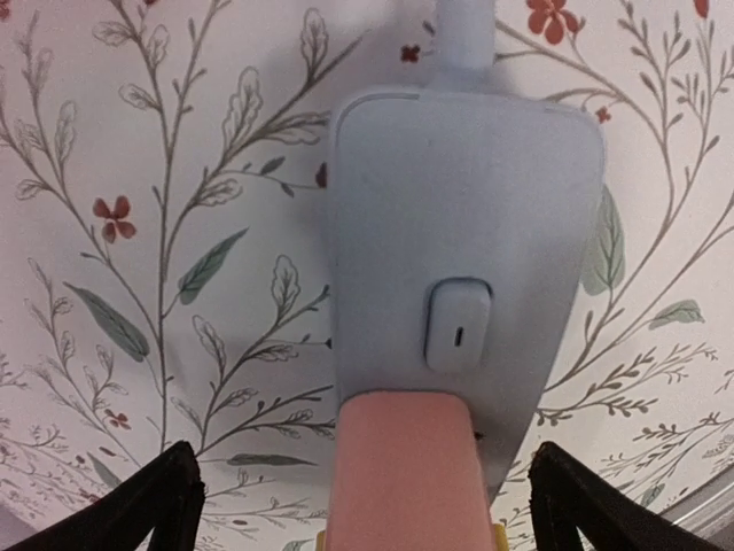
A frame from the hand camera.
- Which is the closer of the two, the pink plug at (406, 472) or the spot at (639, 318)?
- The pink plug at (406, 472) is nearer the lens.
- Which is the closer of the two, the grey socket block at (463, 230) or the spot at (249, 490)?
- The grey socket block at (463, 230) is nearer the lens.
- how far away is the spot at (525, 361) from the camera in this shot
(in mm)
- 69 mm or so.
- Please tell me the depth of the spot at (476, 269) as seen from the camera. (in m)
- The camera is 0.060 m from the spot at (476, 269).
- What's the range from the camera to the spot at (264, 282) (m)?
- 0.094 m, roughly.
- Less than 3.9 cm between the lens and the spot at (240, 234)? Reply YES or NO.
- NO.
